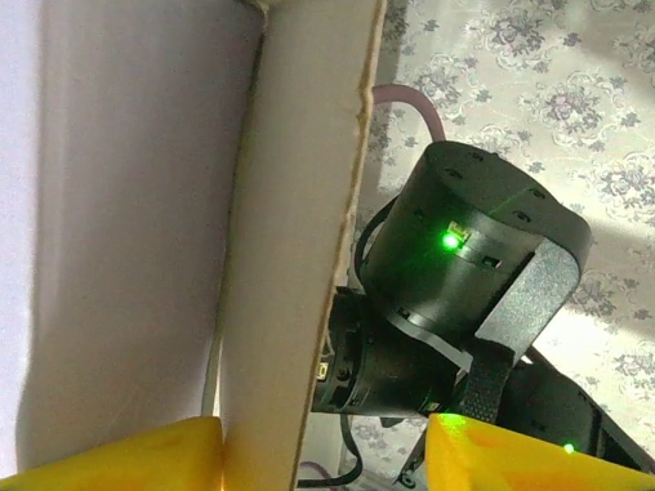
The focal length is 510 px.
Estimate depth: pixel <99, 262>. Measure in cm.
7.1 cm
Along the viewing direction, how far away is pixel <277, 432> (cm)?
7.5 cm
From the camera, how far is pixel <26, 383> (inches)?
2.7 in
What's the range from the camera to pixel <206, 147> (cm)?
7.9 cm
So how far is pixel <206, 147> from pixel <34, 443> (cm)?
5.1 cm
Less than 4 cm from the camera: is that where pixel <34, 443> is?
no
